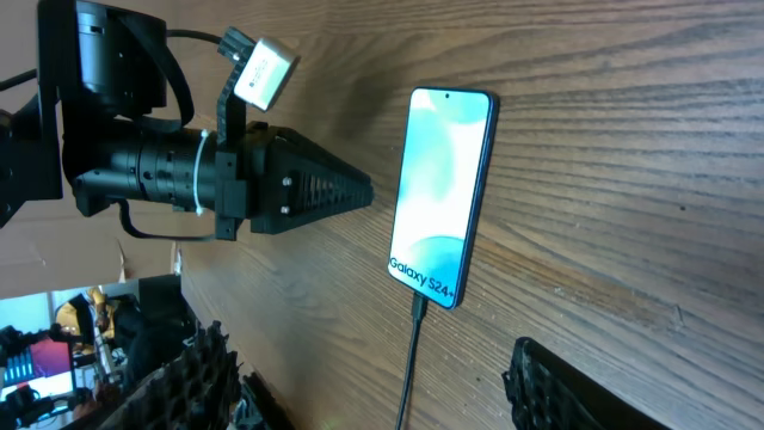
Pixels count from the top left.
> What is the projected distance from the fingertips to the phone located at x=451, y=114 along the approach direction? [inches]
about 7.9 inches
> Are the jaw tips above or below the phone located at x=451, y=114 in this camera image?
below
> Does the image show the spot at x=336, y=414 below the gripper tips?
yes
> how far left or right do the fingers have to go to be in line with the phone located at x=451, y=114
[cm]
4.9 centimetres right
